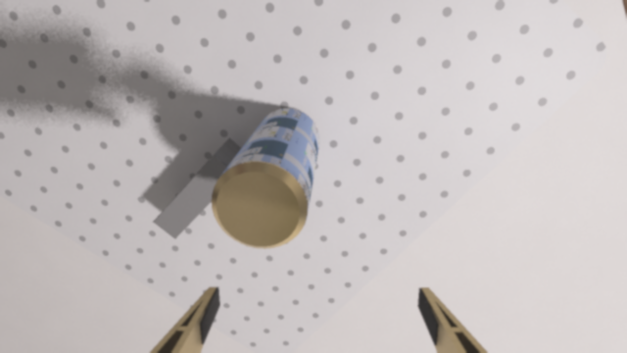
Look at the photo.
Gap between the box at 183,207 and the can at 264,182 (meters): 0.012
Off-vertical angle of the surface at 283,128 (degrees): 0
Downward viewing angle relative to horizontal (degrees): 67
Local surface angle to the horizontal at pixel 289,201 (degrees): 0
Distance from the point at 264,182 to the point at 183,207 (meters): 0.139
